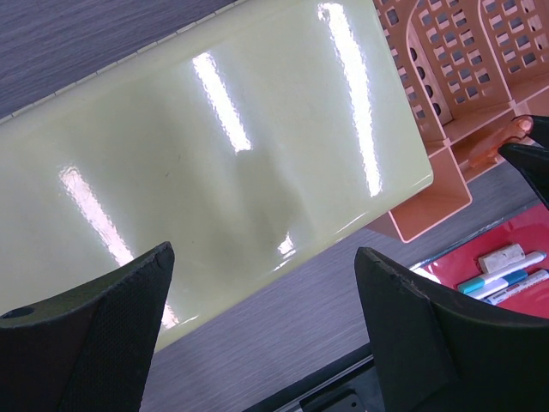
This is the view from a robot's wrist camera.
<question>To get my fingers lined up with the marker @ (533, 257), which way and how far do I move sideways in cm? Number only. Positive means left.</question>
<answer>-33.0</answer>
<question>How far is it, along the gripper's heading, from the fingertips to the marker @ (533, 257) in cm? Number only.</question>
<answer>13.6</answer>
